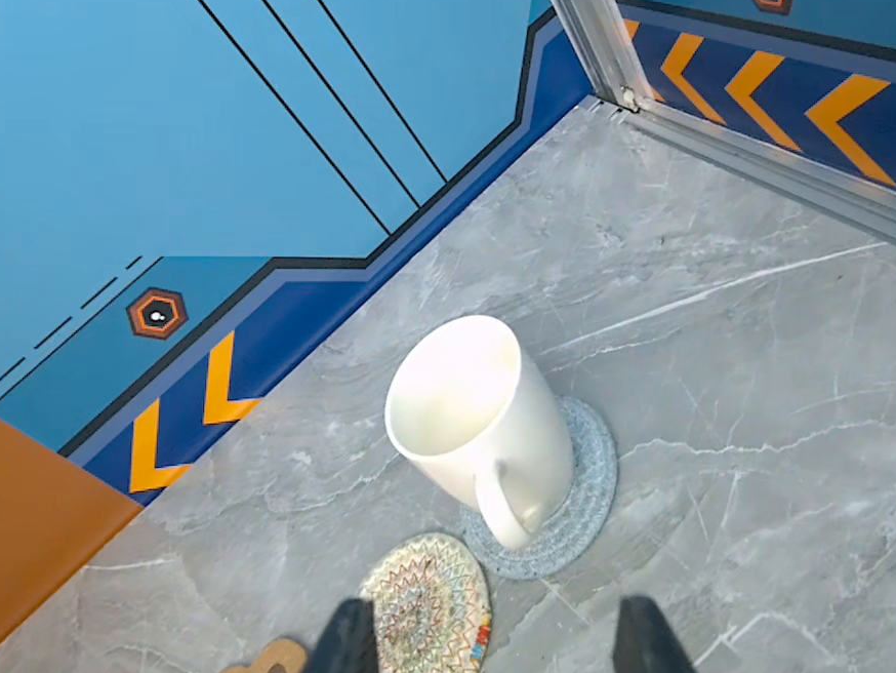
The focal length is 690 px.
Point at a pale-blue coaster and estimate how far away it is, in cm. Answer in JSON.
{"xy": [561, 541], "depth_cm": 39.1}
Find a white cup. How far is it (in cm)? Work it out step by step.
Location: (520, 442)
Endpoints: (436, 484), (539, 372)
Span in the image = sqrt((539 - 436)^2 + (484 - 372)^2) = 152 px
Physical span ≈ 7.3 cm
Depth = focal length * physical span / span in the image = 690 * 7.3 / 152 = 33.1 cm
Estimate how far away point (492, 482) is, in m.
0.325
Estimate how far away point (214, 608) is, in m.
0.492
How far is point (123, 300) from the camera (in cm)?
56.6
